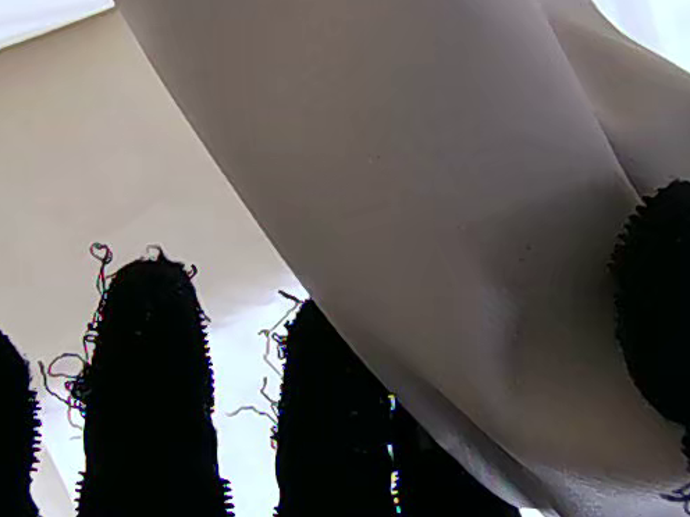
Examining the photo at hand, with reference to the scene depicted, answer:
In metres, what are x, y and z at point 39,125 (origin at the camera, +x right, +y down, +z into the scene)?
(-0.188, -0.081, 0.471)

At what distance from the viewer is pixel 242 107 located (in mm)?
91

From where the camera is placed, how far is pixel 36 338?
1.496 ft

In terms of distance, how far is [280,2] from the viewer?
0.087m

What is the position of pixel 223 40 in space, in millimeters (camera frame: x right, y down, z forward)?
(-14, -25, 89)

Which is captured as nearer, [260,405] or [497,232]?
[497,232]

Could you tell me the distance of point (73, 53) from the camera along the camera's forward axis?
1.582ft

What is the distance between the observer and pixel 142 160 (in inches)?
19.24

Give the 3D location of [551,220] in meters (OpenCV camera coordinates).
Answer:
(0.025, -0.004, 0.092)

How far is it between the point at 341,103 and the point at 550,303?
3.5 centimetres

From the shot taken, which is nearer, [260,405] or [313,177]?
[313,177]

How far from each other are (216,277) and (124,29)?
0.169 meters

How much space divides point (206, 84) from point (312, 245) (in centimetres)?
2.3

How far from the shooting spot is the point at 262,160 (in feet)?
0.304

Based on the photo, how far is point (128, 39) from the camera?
0.493 metres

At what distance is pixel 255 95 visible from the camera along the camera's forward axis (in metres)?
0.090

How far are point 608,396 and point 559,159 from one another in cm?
3.0

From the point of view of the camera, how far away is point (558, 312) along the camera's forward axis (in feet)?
0.308

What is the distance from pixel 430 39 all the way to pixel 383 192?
18 mm

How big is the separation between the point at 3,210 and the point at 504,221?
431 millimetres
